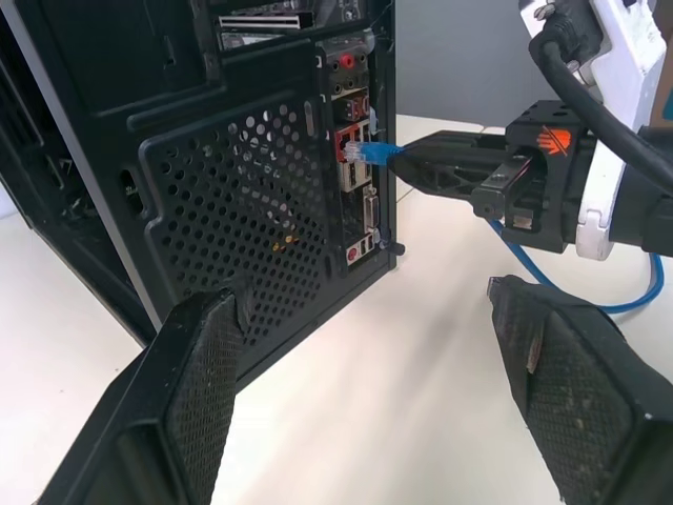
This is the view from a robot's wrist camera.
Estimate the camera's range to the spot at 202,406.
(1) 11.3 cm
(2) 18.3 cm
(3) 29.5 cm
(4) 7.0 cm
4

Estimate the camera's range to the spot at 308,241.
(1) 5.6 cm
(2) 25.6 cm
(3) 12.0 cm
2

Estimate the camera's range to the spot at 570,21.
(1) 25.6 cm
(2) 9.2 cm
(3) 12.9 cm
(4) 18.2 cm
3

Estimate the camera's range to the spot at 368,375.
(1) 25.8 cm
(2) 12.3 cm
1

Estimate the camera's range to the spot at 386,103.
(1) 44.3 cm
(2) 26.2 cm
2

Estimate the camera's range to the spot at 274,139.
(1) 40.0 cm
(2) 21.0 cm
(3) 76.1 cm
2

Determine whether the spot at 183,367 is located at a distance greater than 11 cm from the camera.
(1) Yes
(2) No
2

